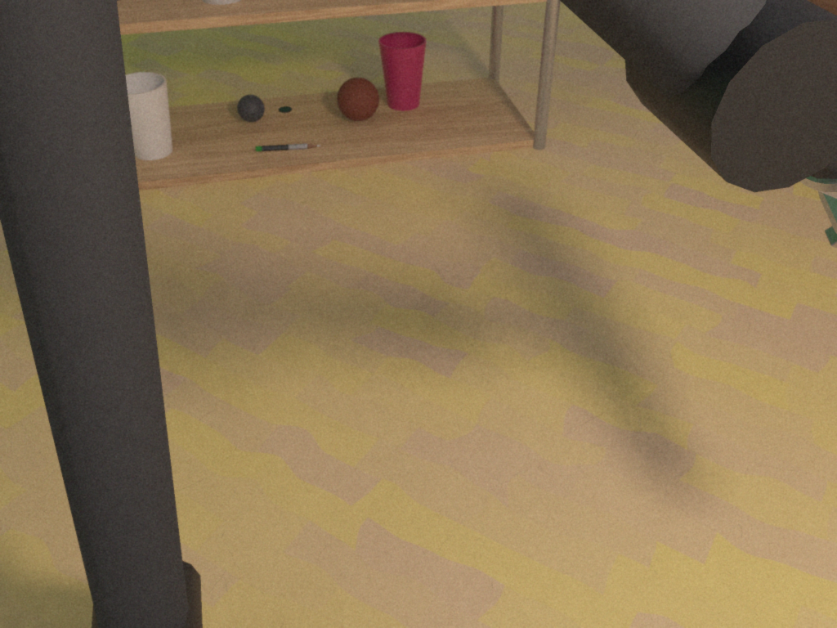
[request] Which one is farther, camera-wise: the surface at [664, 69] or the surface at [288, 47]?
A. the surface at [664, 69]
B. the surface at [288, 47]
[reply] B
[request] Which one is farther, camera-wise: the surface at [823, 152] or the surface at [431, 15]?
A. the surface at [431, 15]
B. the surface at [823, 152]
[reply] A
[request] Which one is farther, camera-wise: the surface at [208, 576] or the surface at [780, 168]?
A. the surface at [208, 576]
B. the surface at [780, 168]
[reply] A
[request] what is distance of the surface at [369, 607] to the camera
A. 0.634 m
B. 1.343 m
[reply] A
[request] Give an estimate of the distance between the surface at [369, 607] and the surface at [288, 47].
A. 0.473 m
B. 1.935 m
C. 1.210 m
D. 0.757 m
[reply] C
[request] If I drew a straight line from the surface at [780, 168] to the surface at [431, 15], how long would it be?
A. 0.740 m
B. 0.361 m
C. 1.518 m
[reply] C
